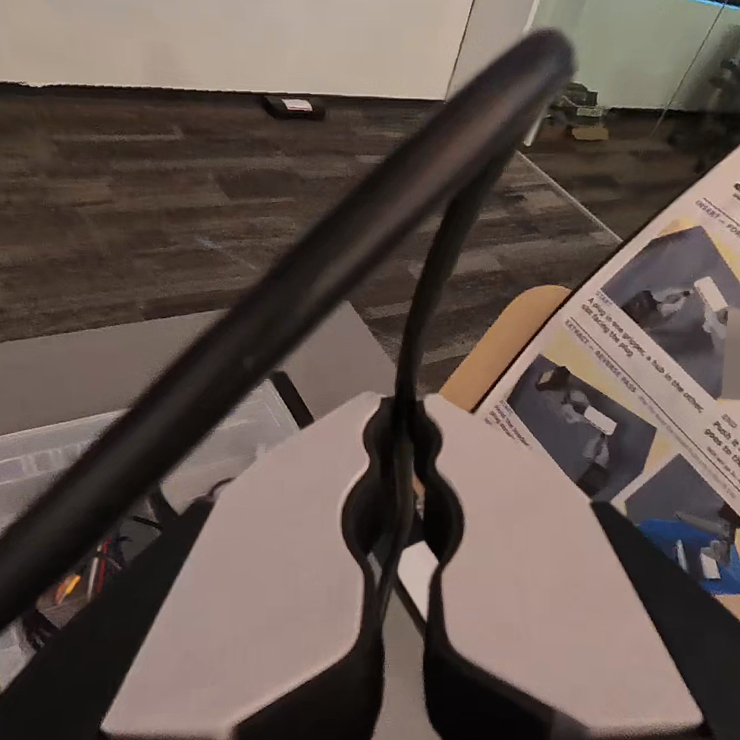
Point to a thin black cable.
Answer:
[420,306]

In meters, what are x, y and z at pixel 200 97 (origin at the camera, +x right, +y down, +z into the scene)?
(-0.753, -1.214, 3.041)

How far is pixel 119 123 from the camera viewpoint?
106.31 inches

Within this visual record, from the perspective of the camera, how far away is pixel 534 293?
0.51 m

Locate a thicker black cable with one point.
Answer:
(188,416)

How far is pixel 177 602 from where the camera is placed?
0.08m

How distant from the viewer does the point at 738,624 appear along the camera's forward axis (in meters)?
0.07

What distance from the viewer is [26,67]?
8.520ft

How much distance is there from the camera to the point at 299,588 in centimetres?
7.9

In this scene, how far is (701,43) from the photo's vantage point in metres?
4.43

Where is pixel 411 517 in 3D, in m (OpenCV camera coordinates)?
(0.013, 0.044, 0.173)

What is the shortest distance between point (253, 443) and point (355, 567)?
2.127ft

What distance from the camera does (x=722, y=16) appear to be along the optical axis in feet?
14.26

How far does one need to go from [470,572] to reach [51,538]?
5.1 cm
